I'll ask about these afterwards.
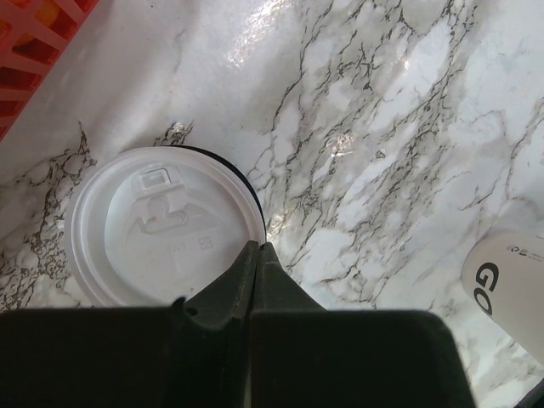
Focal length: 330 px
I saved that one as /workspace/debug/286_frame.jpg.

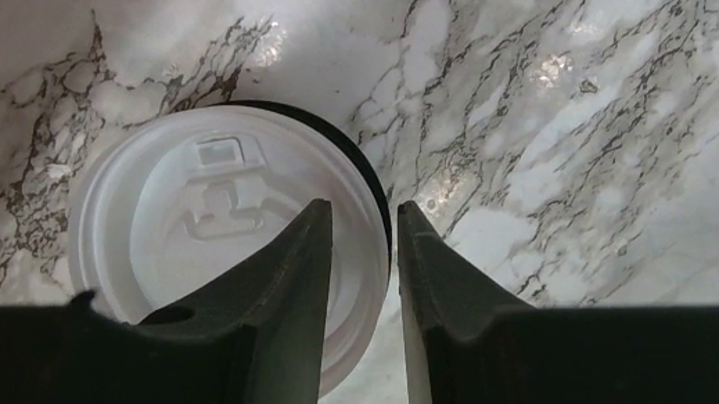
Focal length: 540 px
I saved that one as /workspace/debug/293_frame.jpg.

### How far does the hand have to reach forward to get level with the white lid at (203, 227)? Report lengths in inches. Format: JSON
{"answer_in": 0.7}

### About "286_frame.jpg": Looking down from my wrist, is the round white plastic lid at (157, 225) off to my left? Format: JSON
{"answer": true}

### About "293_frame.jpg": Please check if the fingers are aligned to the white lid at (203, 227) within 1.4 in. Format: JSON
{"answer": false}

